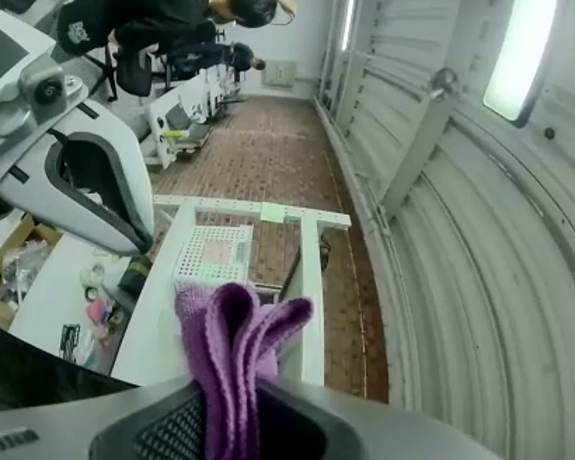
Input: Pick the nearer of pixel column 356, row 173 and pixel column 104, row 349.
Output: In this photo, of pixel column 356, row 173 and pixel column 104, row 349, the one closer to the camera is pixel column 104, row 349.
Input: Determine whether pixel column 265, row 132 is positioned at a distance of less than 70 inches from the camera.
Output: No.
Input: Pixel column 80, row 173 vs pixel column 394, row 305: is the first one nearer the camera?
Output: Yes.
